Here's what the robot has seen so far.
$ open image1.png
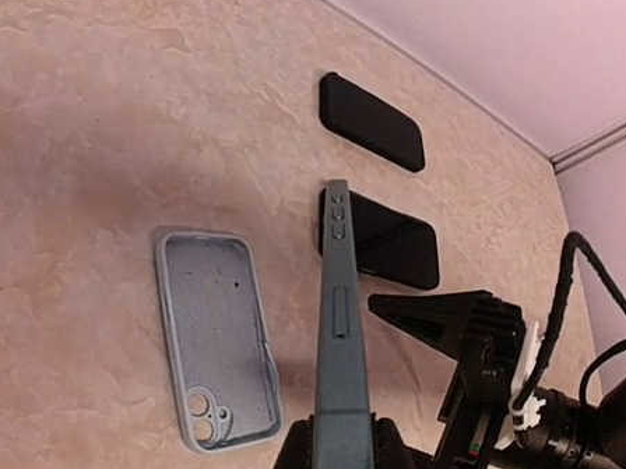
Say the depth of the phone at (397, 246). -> Its depth is about 48.2 centimeters.
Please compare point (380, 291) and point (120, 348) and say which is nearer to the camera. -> Going with point (120, 348).
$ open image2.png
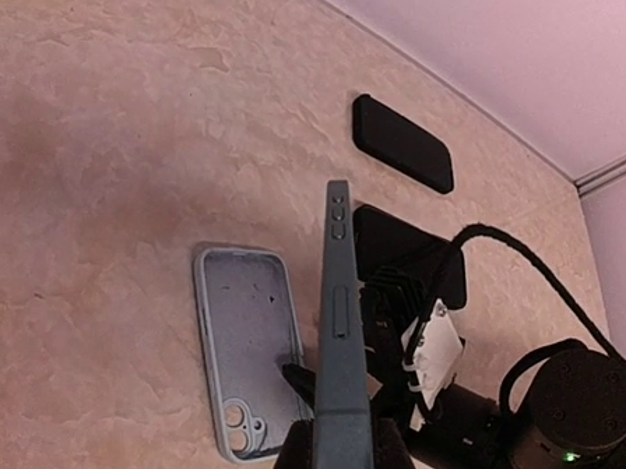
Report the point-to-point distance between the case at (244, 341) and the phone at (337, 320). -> 26.3 centimeters or so.
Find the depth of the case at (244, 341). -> Close to 34.6 centimeters.
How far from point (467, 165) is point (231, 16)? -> Best guess: 36.8 centimeters.
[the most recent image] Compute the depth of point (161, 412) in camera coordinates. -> 29.0 centimeters.
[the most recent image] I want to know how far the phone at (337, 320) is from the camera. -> Approximately 9.5 centimeters.
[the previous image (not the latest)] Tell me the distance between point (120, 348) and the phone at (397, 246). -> Roughly 28.5 centimeters.
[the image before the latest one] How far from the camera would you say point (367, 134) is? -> 52.1 centimeters, roughly.
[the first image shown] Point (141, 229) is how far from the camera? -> It's 33.1 centimeters away.
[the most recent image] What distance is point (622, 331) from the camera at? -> I'd estimate 80.0 centimeters.
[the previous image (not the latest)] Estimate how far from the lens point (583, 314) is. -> Its depth is about 75.4 centimeters.
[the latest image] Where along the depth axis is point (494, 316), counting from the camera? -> Its depth is about 54.8 centimeters.
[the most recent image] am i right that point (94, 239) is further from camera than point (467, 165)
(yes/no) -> No.
